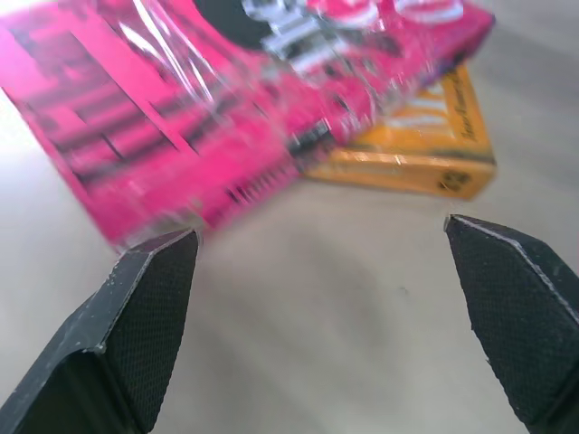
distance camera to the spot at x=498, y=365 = 8cm.
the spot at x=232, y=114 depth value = 15cm.
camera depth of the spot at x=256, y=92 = 16cm.
